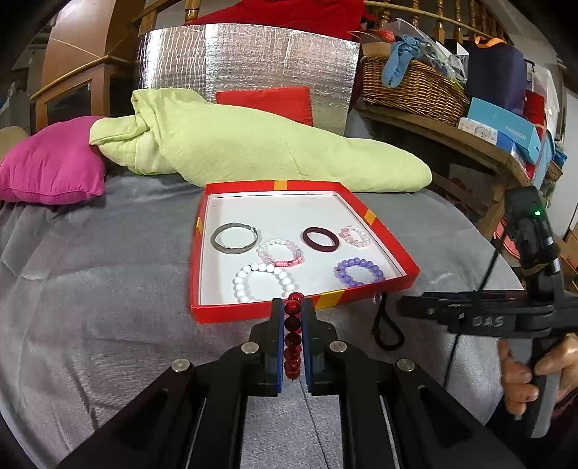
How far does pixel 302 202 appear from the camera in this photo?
404 mm

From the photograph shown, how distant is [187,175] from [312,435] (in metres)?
0.440

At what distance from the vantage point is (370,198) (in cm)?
47.6

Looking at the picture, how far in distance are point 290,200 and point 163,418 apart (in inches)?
15.36

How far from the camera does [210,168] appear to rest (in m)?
0.391

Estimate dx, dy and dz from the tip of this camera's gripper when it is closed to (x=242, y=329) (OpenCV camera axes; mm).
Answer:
(-44, 44, 71)

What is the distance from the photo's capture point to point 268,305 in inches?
7.89

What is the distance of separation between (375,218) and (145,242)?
14.15 inches

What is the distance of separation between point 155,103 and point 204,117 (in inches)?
5.23

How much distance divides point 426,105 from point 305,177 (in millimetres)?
612

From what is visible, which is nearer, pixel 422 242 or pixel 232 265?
pixel 232 265

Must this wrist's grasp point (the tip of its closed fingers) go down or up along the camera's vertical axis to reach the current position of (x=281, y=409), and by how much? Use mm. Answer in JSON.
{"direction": "down", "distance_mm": 95}

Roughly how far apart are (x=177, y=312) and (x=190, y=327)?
0.025 meters

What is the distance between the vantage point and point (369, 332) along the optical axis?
0.207m

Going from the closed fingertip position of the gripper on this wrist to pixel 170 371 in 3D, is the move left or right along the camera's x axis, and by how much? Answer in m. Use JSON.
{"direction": "left", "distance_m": 0.040}

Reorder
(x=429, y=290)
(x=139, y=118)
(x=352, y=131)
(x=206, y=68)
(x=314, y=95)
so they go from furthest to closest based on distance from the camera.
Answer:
(x=352, y=131)
(x=314, y=95)
(x=206, y=68)
(x=139, y=118)
(x=429, y=290)

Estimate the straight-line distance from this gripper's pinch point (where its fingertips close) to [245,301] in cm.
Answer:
10.3

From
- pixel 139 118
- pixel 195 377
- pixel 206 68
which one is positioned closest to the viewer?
pixel 195 377

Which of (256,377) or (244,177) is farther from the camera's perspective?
(244,177)

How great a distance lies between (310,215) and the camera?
1.208 feet

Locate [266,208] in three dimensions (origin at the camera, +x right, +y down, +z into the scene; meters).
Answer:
(-0.037, -0.067, 0.373)

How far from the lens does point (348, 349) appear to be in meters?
0.076

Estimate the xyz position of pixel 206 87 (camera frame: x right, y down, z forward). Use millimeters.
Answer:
(-354, -690, 723)

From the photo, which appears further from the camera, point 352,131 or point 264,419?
point 352,131

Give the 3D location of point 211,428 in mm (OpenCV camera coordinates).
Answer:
(-20, 46, 40)

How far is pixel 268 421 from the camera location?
134 mm

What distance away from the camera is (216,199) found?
384 millimetres
